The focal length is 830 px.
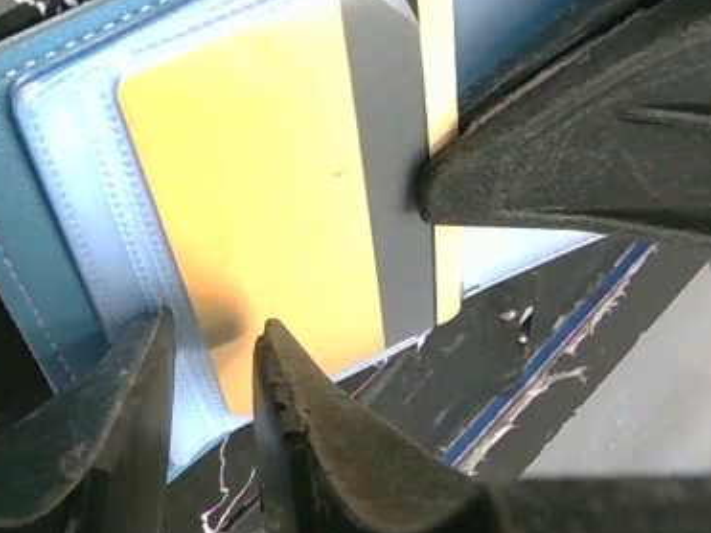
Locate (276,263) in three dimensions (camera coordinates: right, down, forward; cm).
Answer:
(-1.5, -0.1, 15.1)

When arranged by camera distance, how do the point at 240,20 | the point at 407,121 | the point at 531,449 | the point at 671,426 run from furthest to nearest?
the point at 671,426 → the point at 531,449 → the point at 407,121 → the point at 240,20

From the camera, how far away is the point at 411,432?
25.7cm

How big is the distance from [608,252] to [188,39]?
0.696ft

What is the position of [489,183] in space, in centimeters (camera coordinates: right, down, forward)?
(2.3, -1.5, 14.9)

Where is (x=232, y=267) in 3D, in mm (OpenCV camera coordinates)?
(-22, 0, 145)

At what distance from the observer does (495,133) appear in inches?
5.66

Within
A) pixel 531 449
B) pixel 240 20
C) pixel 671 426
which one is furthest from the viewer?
pixel 671 426

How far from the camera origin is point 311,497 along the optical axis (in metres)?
0.077

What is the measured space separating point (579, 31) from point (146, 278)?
8.3 centimetres

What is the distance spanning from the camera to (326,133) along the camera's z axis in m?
0.141

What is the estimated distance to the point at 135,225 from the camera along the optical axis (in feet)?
0.426

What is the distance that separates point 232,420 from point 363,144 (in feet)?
0.205

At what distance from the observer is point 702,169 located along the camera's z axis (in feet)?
0.511

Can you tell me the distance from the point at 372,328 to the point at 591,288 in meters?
0.148

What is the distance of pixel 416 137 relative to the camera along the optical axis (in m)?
0.152

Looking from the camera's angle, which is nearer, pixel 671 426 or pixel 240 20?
pixel 240 20

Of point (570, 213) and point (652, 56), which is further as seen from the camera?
point (570, 213)

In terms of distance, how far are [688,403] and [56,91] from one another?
43.3 cm

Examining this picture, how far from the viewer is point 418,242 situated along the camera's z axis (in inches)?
6.54

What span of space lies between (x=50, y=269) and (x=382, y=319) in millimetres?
72

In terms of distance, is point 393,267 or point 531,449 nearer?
point 393,267

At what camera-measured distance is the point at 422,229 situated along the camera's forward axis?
0.542 feet
